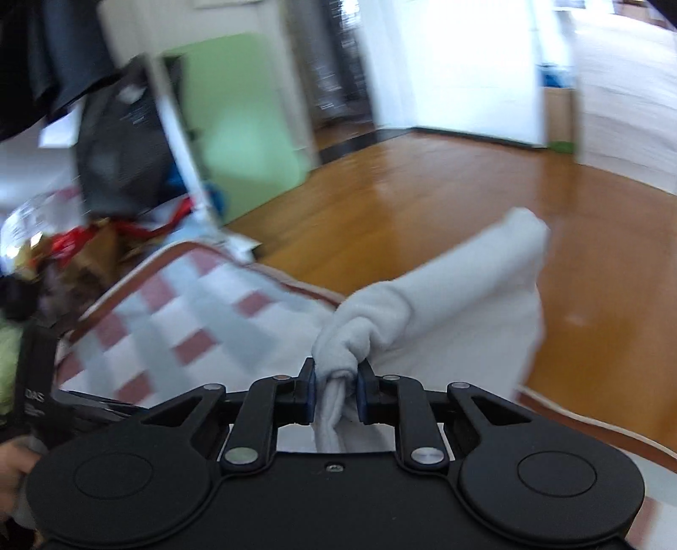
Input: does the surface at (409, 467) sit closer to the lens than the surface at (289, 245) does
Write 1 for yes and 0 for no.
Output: 1
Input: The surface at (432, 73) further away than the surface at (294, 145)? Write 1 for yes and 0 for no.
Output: 1
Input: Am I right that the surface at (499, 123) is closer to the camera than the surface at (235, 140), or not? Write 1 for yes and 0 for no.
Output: 0
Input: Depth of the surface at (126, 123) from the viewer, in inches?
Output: 21.9 in
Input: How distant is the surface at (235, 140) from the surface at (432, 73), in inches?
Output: 39.1 in
